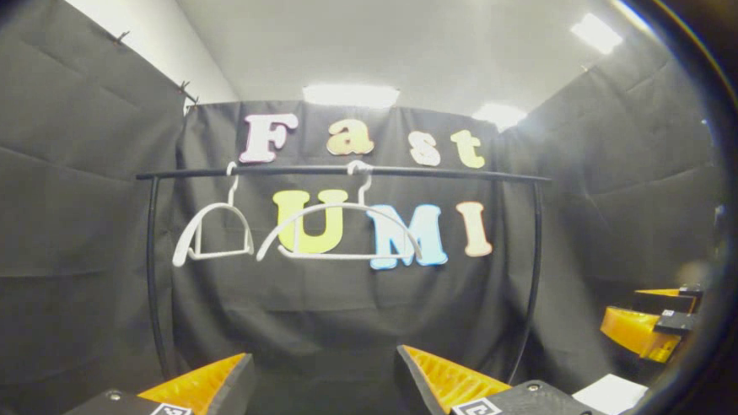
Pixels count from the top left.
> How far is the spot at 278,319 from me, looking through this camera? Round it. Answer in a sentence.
From where the picture was taken, the spot at 278,319 is about 97 centimeters away.
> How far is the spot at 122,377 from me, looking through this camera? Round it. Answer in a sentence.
From where the picture was taken, the spot at 122,377 is about 53 centimeters away.
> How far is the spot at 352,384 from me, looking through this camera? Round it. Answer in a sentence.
From where the picture was taken, the spot at 352,384 is about 93 centimeters away.
